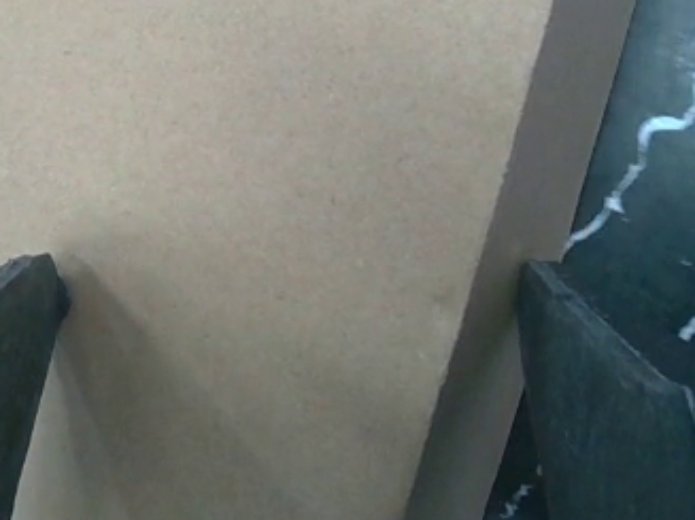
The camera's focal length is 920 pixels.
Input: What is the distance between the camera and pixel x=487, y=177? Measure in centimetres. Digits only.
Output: 12.3
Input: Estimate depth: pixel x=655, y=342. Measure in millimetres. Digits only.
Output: 106
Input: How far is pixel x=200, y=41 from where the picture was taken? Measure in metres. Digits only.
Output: 0.139
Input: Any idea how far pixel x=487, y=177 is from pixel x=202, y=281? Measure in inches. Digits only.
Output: 1.8
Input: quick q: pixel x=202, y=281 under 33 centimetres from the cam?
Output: yes
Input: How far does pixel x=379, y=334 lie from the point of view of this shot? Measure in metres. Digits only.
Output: 0.130
